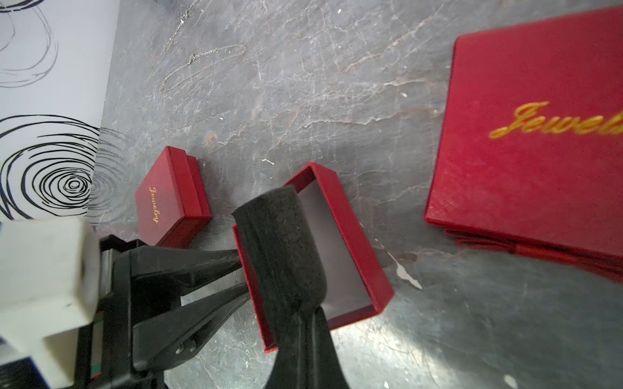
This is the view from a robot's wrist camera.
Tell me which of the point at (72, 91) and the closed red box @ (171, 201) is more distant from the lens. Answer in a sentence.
Of the two, the point at (72, 91) and the closed red box @ (171, 201), the farther is the point at (72, 91).
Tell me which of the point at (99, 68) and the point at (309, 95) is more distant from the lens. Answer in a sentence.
Of the two, the point at (99, 68) and the point at (309, 95), the farther is the point at (99, 68).
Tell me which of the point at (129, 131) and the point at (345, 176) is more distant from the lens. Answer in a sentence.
Of the two, the point at (129, 131) and the point at (345, 176), the farther is the point at (129, 131).
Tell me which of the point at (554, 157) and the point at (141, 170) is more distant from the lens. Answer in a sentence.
Of the two, the point at (554, 157) and the point at (141, 170), the farther is the point at (141, 170).
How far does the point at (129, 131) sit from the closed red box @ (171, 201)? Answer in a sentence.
The point at (129, 131) lies at a distance from the closed red box @ (171, 201) of about 30.0 centimetres.
